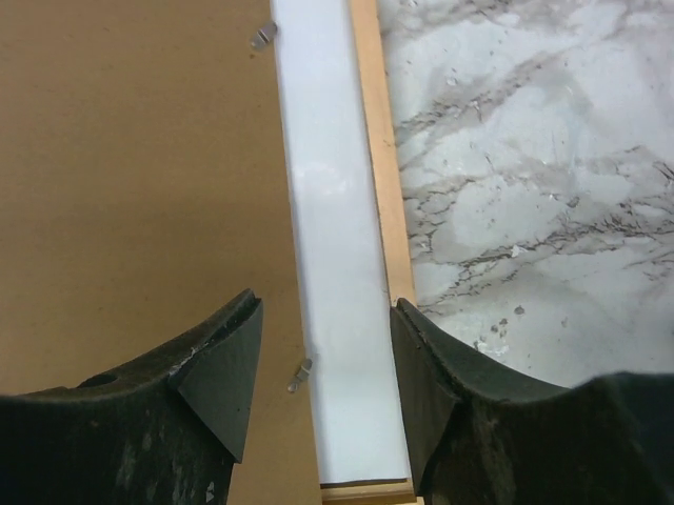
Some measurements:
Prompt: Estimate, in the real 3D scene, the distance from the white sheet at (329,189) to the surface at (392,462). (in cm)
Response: 18.3 centimeters

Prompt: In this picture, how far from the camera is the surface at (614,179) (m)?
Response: 0.243 meters

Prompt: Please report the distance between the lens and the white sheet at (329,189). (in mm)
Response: 256 millimeters

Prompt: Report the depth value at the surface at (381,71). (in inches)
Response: 9.0 inches

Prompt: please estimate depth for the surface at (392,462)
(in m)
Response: 0.271 meters

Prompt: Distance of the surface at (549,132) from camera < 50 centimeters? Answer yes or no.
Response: yes

